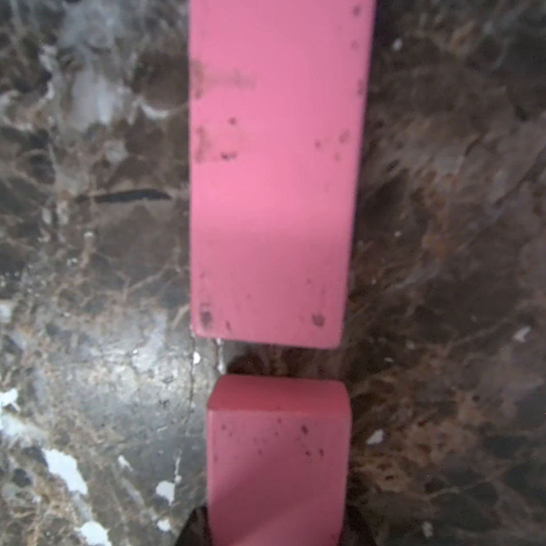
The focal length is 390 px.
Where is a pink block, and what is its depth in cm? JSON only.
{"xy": [279, 8], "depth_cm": 5.8}
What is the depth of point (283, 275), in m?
0.07
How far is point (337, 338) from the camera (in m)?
0.07
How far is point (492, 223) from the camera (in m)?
0.07
